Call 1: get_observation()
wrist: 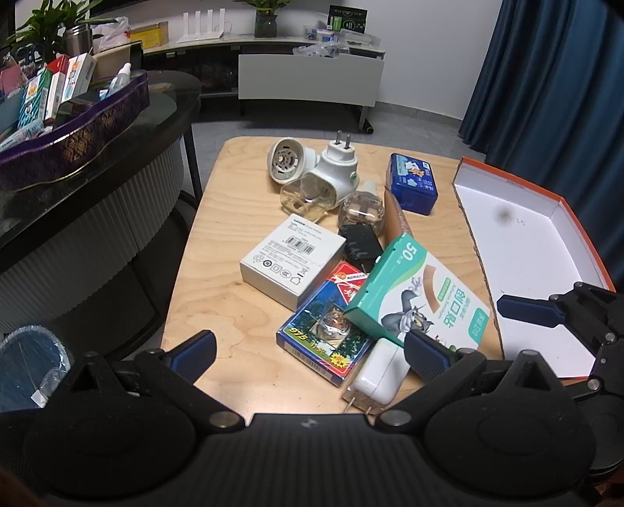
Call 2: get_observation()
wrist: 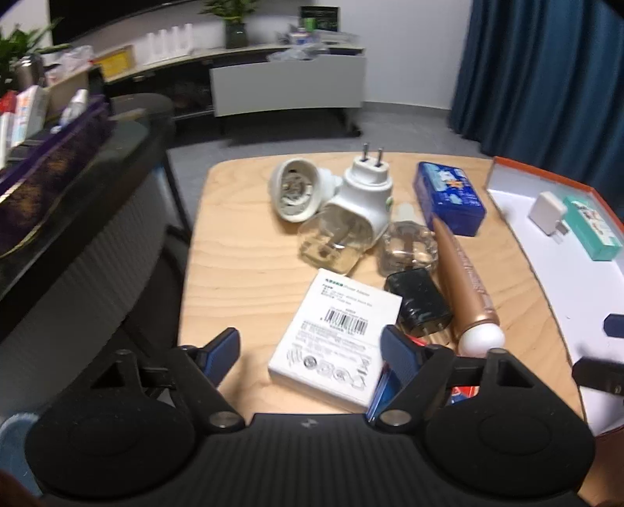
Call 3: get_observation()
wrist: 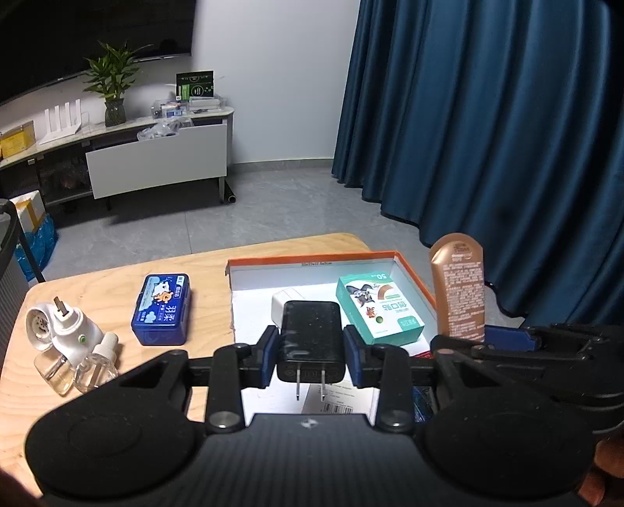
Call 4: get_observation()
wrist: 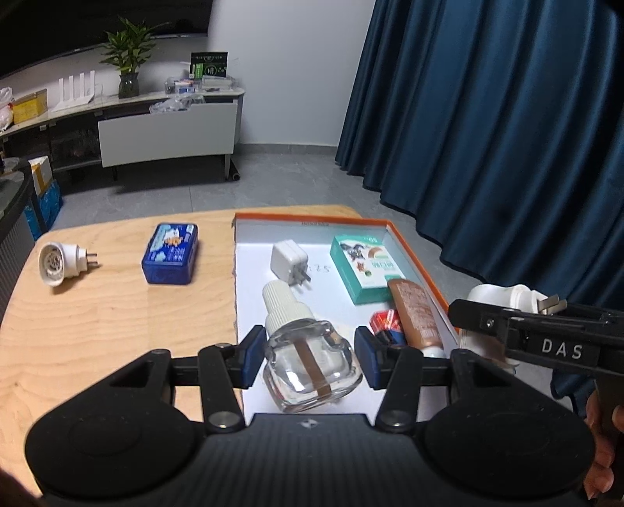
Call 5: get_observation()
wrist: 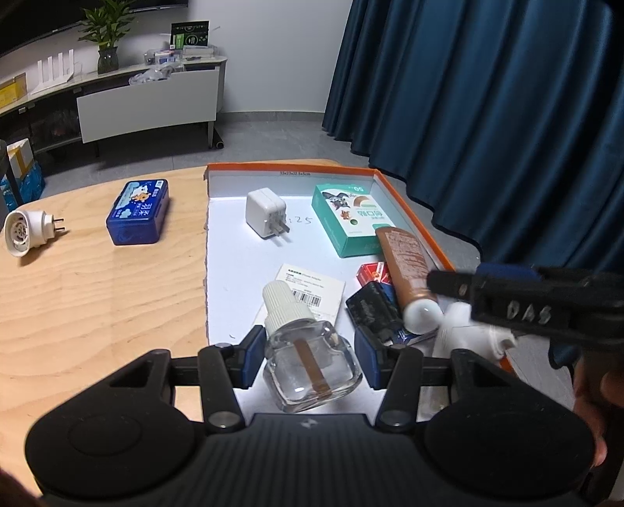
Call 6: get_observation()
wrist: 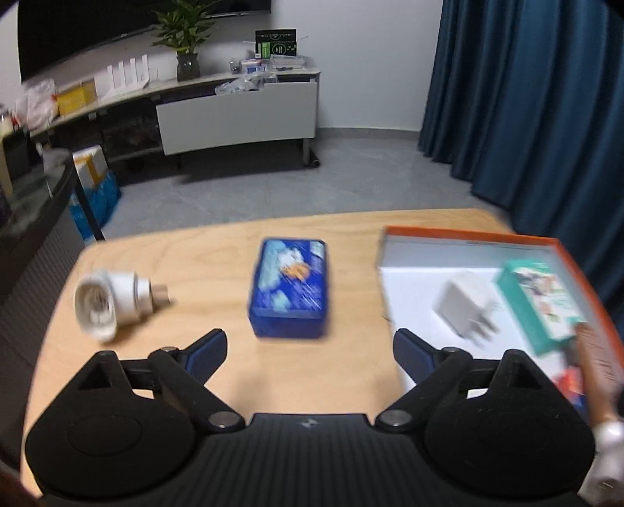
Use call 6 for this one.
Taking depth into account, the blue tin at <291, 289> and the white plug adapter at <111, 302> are 14 cm apart.
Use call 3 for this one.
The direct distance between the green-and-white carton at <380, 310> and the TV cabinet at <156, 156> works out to 106 cm.
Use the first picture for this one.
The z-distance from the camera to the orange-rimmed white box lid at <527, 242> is 33 cm.
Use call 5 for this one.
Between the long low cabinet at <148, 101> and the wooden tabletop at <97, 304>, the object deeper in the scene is the long low cabinet.
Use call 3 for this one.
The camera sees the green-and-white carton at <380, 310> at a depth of 31 cm.
